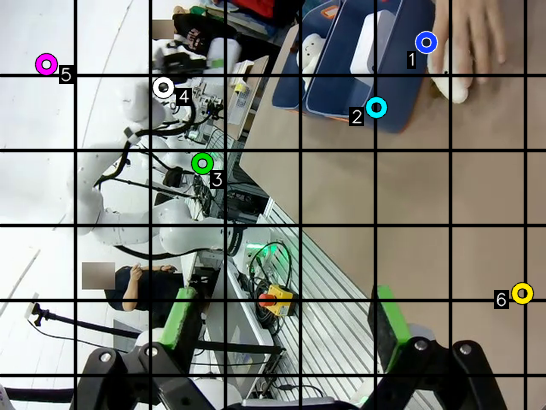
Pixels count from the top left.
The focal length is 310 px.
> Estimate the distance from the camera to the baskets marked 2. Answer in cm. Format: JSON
{"value_cm": 41.4}
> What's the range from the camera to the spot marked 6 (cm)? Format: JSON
{"value_cm": 23.2}
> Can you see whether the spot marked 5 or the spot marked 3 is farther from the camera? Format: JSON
{"value": "spot marked 5"}
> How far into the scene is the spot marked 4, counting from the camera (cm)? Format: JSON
{"value_cm": 79.1}
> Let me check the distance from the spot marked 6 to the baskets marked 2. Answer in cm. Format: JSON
{"value_cm": 31.5}
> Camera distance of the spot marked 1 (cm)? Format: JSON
{"value_cm": 40.3}
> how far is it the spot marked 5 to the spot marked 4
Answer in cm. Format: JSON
{"value_cm": 388.0}
